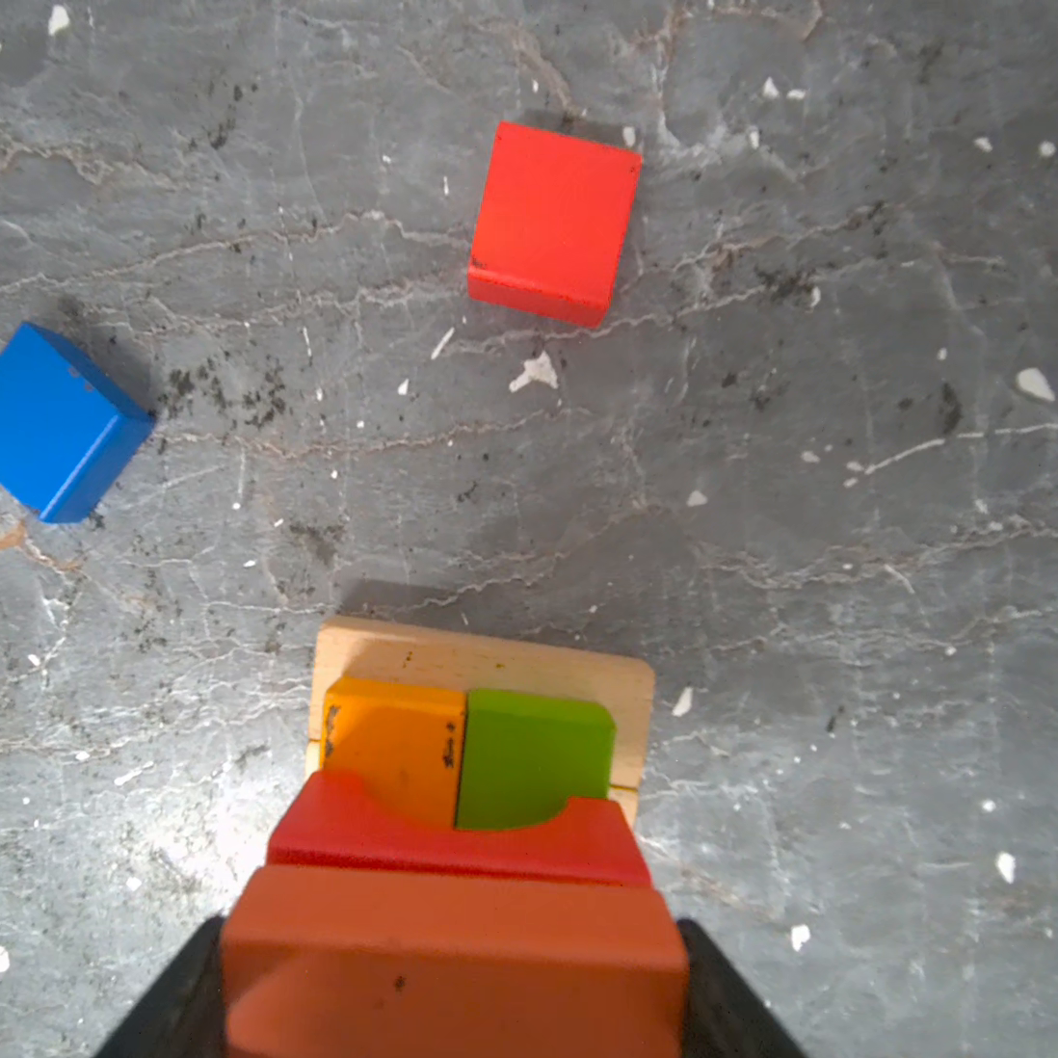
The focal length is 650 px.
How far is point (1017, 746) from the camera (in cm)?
15.1
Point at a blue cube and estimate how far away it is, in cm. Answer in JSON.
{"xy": [48, 423], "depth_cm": 14.1}
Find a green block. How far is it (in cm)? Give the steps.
Position in the image: (537, 744)
Opposite edges: (462, 758), (609, 772)
Apparent size = sqrt((609 - 462)**2 + (772 - 758)**2) = 148 px
Actual size ~ 2.9 cm
Depth = focal length * actual size / apparent size = 650 * 2.9 / 148 = 12.7 cm
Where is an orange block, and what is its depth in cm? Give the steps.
Position in the image: (466, 1009)
Opposite edges: (224, 994), (681, 1024)
Apparent size = sqrt((681 - 224)**2 + (1024 - 994)**2) = 458 px
Actual size ~ 5.8 cm
Depth = focal length * actual size / apparent size = 650 * 5.8 / 458 = 8.2 cm
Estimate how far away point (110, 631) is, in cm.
16.0
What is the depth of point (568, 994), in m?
0.081
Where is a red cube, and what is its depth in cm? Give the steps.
Position in the image: (563, 182)
Opposite edges: (481, 209), (622, 241)
Apparent size = sqrt((622 - 481)**2 + (241 - 209)**2) = 145 px
Actual size ~ 2.9 cm
Depth = focal length * actual size / apparent size = 650 * 2.9 / 145 = 13.0 cm
